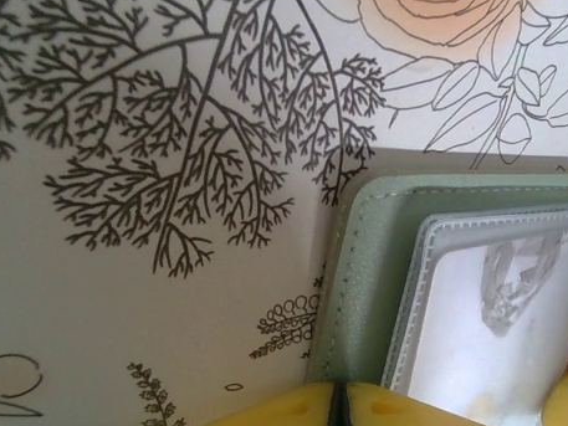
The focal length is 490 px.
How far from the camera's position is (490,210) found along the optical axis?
90 mm

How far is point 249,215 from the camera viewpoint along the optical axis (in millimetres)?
74

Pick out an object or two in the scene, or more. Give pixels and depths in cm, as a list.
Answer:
- bench (117,303): 7.0 cm
- card holder (364,278): 8.4 cm

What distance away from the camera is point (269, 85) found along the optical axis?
6.8 centimetres

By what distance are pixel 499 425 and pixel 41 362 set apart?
0.312 ft

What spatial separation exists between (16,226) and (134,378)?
0.096ft

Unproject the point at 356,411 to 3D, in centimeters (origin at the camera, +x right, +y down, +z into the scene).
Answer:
(1.1, 3.1, 7.4)

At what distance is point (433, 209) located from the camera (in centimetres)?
8.5

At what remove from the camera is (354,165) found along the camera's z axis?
0.078m

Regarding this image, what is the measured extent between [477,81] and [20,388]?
85 millimetres

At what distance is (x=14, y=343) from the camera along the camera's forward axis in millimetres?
67

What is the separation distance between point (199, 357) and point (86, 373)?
0.054 ft

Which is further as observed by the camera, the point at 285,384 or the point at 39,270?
the point at 285,384

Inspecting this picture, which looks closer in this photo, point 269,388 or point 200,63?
point 200,63

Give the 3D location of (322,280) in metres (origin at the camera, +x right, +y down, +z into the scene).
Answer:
(0.007, 0.012, 0.084)

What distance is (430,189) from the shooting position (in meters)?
0.084

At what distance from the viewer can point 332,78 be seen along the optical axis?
0.071 metres
